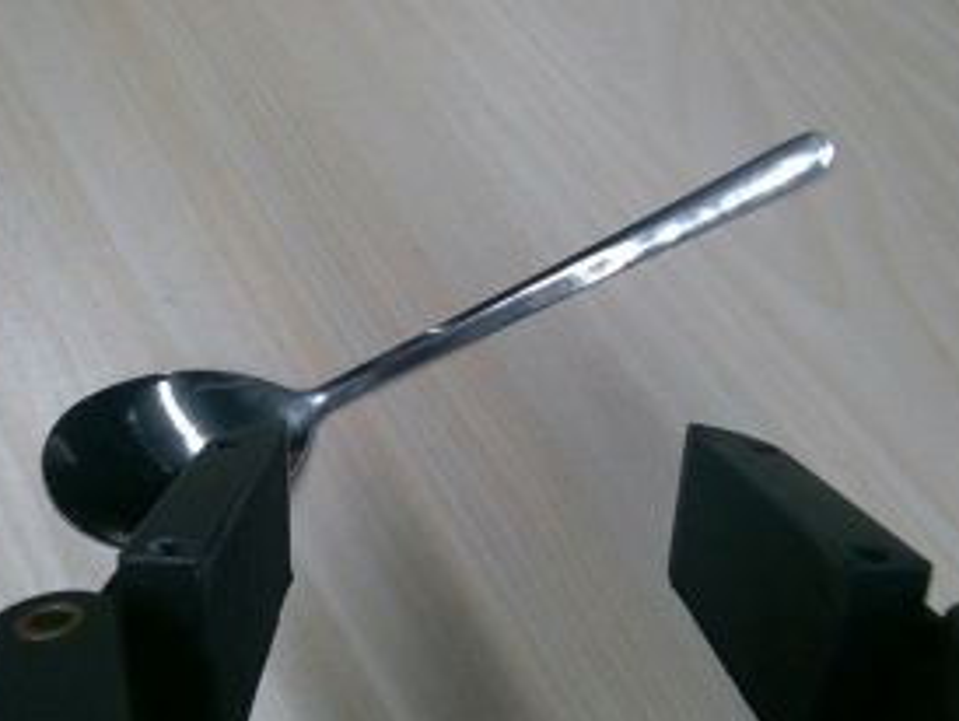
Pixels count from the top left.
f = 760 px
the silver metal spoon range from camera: 5.5 inches
